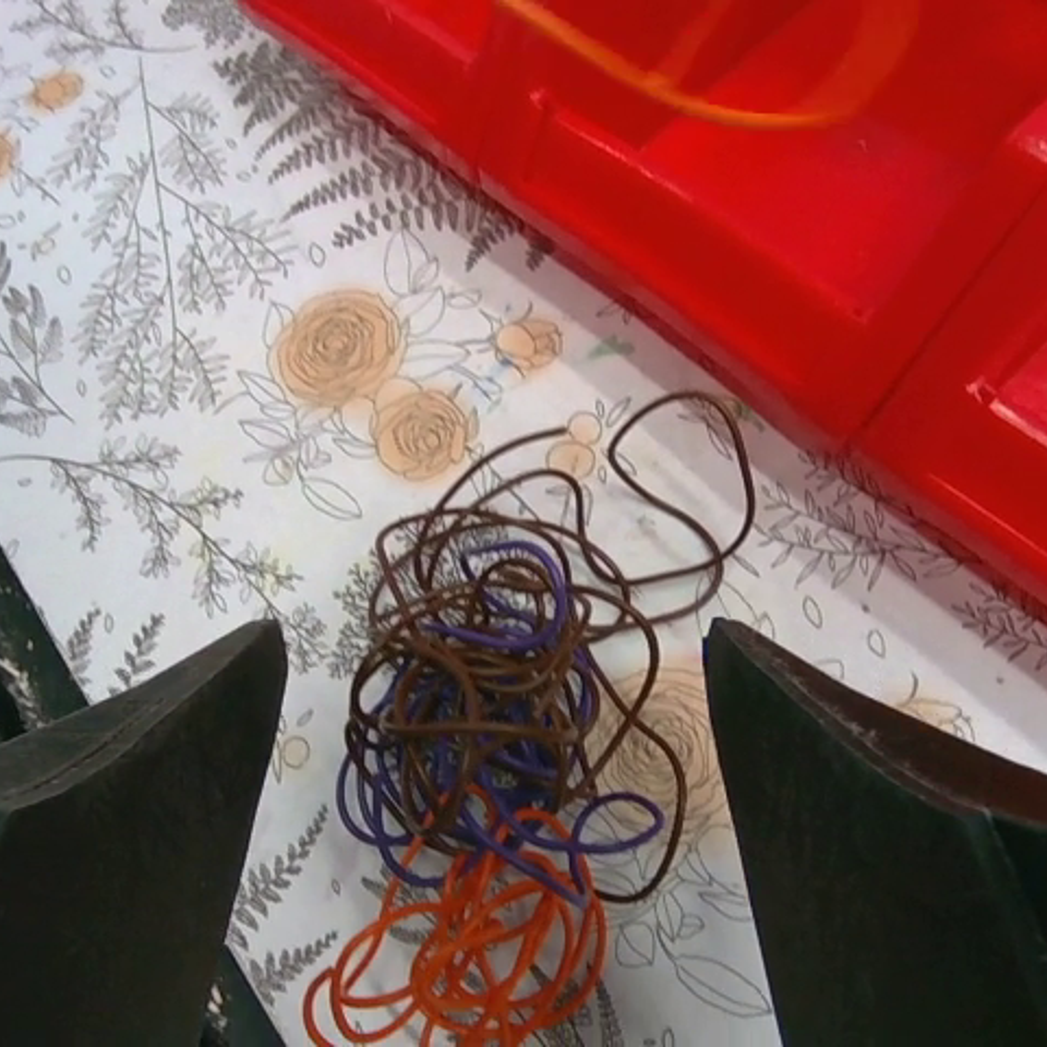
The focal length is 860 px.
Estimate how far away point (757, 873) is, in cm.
12.1
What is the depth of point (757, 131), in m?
0.248
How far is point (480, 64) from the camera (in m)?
0.214
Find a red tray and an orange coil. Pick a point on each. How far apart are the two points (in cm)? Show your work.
Red tray: pixel (725, 230), depth ≈ 19.0 cm
Orange coil: pixel (472, 1002), depth ≈ 18.1 cm
Gap across the image ≈ 17.6 cm
Depth gap = 19.0 - 18.1 = 0.9 cm
Straight-line distance = √(gap across the image² + depth gap²) = √(17.6² + 0.9²) = 17.6 cm
